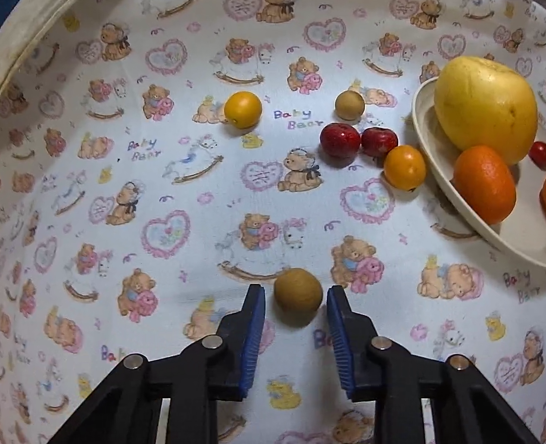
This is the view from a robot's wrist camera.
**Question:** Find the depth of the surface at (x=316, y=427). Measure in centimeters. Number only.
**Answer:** 10.3

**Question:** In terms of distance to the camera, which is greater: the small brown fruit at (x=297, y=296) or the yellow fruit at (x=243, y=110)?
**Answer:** yellow fruit

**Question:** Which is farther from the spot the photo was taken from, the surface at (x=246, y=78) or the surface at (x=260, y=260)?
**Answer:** surface at (x=246, y=78)

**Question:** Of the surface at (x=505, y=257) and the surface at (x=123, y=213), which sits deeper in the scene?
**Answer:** surface at (x=123, y=213)

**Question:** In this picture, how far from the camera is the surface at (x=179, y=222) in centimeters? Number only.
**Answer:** 16.6

